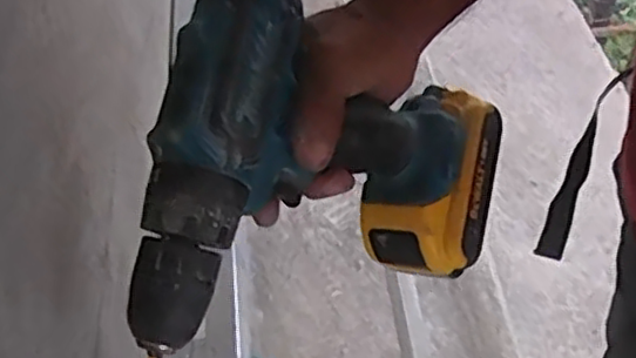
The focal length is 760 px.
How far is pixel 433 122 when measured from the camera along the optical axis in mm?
450

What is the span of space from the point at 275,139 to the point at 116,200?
7.87 inches

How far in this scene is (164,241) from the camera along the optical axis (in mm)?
340

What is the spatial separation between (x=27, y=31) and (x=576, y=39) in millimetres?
1600

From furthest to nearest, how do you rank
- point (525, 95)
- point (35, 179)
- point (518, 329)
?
point (525, 95)
point (518, 329)
point (35, 179)

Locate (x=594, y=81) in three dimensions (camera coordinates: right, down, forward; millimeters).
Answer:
(647, -229, 1793)

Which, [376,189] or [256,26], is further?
[376,189]

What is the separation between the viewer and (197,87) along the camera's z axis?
345 millimetres

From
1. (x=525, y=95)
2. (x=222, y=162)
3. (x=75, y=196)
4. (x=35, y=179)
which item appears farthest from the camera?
(x=525, y=95)

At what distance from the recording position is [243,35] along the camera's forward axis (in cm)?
35.1

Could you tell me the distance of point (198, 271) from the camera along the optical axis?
0.34m

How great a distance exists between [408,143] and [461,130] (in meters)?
0.03

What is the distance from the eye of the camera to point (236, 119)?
34.6cm

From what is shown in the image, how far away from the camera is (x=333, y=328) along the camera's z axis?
132.5 centimetres

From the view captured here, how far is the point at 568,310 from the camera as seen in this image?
1.36 m

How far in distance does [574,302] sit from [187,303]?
116.0 cm

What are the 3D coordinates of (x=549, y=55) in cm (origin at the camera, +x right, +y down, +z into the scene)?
(53.8, -28.7, 177.3)

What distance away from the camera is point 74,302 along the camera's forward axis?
1.336 feet

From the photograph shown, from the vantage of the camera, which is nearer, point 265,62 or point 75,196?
point 265,62

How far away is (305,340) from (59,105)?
944 millimetres

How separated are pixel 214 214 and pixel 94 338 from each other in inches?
5.67

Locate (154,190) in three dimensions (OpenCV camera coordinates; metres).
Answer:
(-0.075, 0.005, 0.346)

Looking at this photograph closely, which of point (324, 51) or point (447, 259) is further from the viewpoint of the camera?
point (447, 259)
